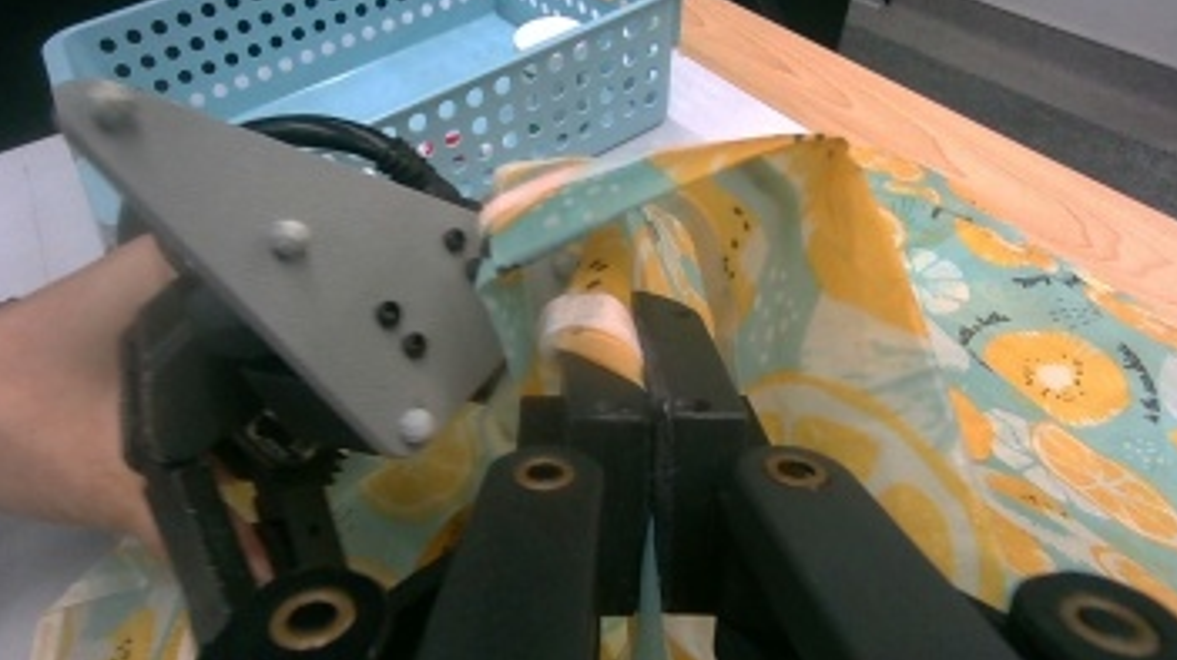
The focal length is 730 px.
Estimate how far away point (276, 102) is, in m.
0.479
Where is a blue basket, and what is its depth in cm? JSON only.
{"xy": [360, 28], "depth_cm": 48.6}
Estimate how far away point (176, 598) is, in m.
0.250
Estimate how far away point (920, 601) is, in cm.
5.5
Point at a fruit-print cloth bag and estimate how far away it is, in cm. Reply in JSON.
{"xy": [1047, 423], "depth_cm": 26.5}
